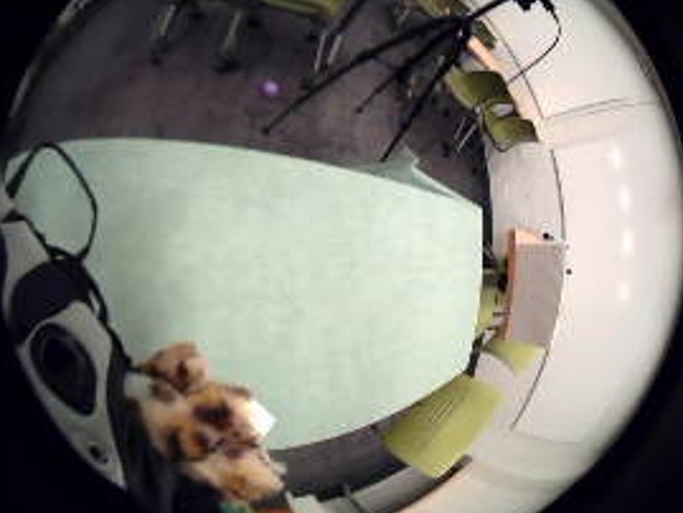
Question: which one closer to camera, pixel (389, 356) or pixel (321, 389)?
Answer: pixel (321, 389)

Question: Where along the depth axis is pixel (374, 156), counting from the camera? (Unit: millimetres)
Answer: 1113 mm

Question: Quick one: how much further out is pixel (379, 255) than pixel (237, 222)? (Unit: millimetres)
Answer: 90 mm

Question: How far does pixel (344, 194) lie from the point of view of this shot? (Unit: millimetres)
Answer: 248 mm

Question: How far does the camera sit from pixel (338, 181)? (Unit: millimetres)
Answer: 243 mm

